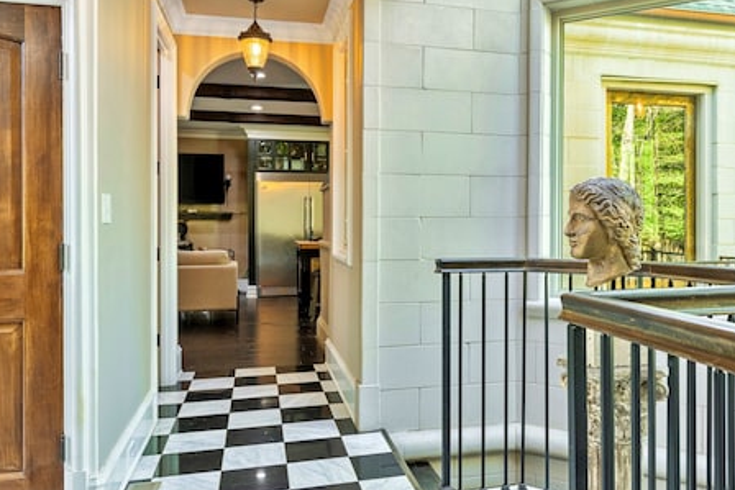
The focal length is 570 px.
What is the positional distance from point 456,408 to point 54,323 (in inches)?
81.0

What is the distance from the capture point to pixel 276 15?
4.11 m

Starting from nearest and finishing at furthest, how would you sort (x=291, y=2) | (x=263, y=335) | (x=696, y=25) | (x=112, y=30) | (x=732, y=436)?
(x=732, y=436), (x=112, y=30), (x=696, y=25), (x=291, y=2), (x=263, y=335)

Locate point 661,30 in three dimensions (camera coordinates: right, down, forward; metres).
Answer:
(1.65, -1.20, 3.01)

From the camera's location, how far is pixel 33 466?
87.3 inches

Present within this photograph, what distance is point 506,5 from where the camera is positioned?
3167 millimetres

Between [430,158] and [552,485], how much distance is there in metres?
1.98

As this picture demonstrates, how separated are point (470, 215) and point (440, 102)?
658 millimetres

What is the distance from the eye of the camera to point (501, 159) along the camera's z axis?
10.5ft

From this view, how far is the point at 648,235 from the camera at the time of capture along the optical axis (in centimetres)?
314

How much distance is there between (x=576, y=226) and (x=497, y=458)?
78.5 inches

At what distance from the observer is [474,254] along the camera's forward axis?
10.6ft

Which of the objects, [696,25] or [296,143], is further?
[296,143]

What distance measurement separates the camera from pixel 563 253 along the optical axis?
10.6ft

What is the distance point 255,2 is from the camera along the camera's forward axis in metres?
3.84

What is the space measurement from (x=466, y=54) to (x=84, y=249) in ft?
7.08

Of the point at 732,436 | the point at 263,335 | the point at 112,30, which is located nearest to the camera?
the point at 732,436

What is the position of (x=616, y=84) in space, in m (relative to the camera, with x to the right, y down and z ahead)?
(1.44, -0.93, 3.16)

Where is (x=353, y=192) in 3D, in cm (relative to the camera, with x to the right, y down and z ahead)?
(-8, -32, 341)

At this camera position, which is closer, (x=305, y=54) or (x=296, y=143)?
(x=305, y=54)

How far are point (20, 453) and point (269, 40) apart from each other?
277 cm

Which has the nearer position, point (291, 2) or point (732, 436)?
point (732, 436)

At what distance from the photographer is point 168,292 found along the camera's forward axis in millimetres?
4105
